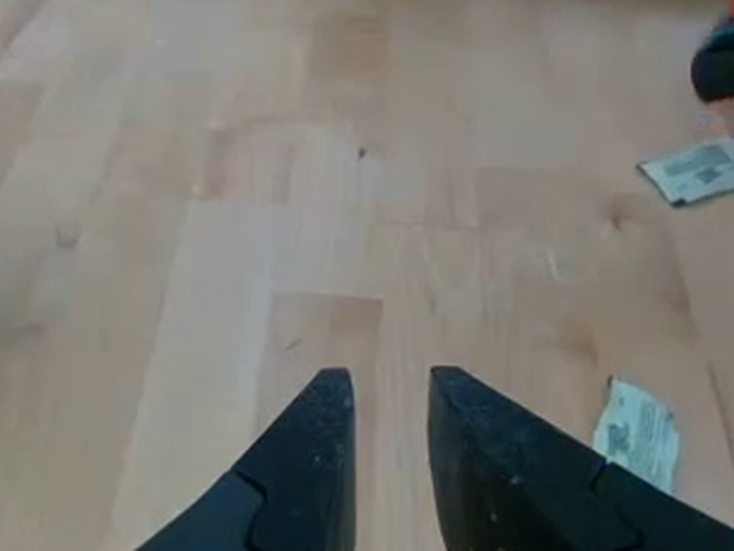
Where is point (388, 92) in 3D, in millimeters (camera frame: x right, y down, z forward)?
(11, -103, 437)

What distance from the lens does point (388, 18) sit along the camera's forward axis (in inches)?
18.99

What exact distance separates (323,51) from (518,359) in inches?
8.89

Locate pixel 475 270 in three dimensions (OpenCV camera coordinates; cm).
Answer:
(4.9, -0.2, 36.2)

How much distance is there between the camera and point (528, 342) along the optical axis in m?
0.340

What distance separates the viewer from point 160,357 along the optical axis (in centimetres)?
31.9

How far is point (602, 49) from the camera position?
0.478 m

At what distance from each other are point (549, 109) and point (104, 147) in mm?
242

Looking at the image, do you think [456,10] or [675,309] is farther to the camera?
[456,10]

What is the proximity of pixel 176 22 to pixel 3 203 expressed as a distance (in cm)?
16.6

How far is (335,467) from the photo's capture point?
0.076m

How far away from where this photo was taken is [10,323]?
0.322 meters

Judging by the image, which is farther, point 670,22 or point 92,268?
point 670,22

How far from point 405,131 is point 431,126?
15 millimetres

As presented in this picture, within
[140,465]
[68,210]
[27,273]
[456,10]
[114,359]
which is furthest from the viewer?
[456,10]

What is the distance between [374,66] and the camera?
1.477 feet

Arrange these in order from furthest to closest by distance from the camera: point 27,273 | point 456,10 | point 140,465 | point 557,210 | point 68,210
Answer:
point 456,10, point 557,210, point 68,210, point 27,273, point 140,465

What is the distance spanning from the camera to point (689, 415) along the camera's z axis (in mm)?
325

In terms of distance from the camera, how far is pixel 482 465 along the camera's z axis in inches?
3.22

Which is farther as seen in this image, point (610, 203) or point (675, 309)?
point (610, 203)

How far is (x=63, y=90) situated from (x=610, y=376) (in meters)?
0.316

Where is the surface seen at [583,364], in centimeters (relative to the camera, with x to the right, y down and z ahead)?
(9.0, 3.7, 33.6)
